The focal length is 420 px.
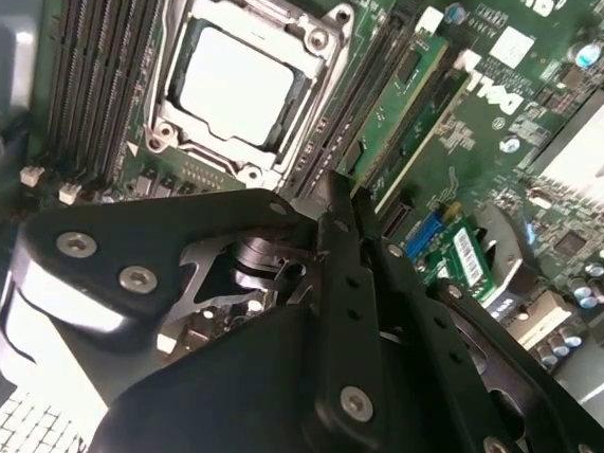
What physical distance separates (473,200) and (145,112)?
16.5 cm

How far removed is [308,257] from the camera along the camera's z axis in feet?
0.38

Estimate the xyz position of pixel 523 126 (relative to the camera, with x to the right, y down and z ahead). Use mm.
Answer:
(99, -45, 182)

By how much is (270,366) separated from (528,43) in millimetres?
166

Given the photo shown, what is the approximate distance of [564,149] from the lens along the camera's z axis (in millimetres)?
172

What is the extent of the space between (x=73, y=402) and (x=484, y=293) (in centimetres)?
12.9

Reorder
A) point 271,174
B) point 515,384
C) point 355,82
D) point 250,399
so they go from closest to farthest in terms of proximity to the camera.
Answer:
point 250,399 → point 515,384 → point 355,82 → point 271,174

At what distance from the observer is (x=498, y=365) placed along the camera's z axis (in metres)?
0.10

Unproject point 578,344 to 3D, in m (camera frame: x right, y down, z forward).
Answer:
(0.156, 0.067, 0.231)

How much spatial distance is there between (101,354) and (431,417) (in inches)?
2.31

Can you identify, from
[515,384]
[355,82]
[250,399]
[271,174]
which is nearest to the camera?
[250,399]

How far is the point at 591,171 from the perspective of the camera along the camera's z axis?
0.576 feet

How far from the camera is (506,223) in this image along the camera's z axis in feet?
0.52

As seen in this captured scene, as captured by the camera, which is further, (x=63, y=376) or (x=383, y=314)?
(x=383, y=314)

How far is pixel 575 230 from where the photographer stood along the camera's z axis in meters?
0.20

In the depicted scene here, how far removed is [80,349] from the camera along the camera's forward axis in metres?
0.07

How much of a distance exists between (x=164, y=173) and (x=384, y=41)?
0.13 meters

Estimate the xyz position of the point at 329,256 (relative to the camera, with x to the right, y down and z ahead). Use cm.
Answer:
(0.7, 0.7, 10.3)

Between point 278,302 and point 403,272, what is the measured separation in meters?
0.04

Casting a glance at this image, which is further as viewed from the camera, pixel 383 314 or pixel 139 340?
pixel 383 314

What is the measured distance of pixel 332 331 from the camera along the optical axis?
0.08m

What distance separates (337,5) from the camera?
16.7cm

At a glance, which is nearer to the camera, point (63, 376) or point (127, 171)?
point (63, 376)
